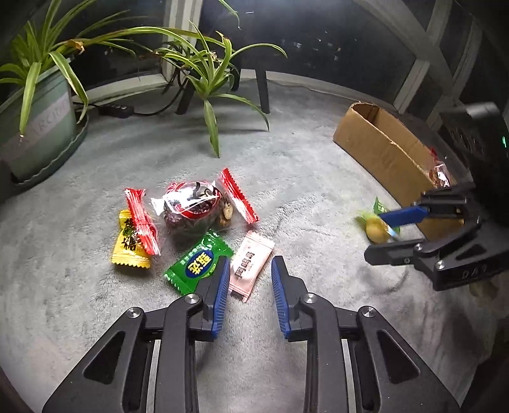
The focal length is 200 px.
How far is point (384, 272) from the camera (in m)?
0.15
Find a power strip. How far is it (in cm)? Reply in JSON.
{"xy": [116, 109], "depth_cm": 20.6}
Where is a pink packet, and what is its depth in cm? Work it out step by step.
Position in the image: (251, 265)
Edge pixels: (233, 292), (262, 235)
Size in pixels = √((262 - 233)² + (292 - 235)²) = 64 px
True size ≈ 4.5 cm
Distance = focal length · true size / size in pixels = 200 · 4.5 / 64 = 14.1 cm
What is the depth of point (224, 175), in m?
0.16
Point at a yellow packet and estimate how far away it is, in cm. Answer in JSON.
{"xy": [127, 244], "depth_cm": 11.2}
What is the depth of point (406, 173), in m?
0.18
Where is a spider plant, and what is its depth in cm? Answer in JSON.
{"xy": [207, 79], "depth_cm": 16.5}
